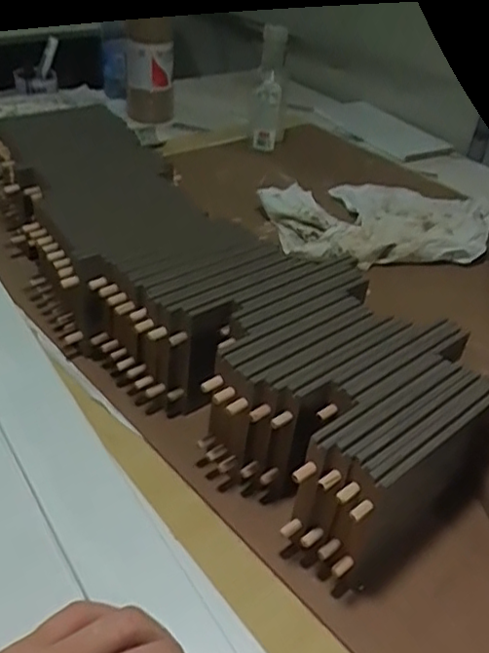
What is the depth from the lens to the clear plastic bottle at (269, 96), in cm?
104.0
